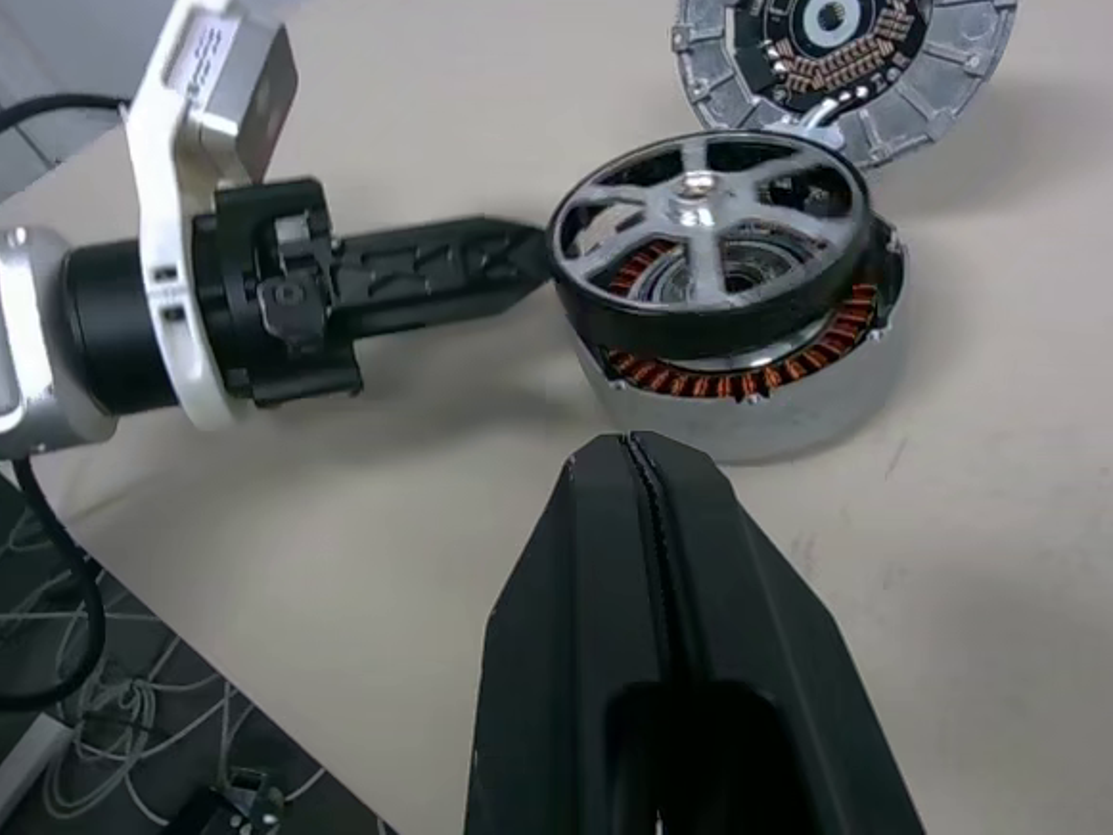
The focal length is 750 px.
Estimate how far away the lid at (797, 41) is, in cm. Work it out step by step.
True span ~ 9.1 cm
Edges: (673, 41), (1006, 41)
Span in pixels = 1006 - 673 = 333 px
Depth = focal length * true span / span in pixels = 750 * 9.1 / 333 = 20.5 cm
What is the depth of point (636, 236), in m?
0.20
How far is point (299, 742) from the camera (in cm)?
18.6
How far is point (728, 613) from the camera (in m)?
0.06
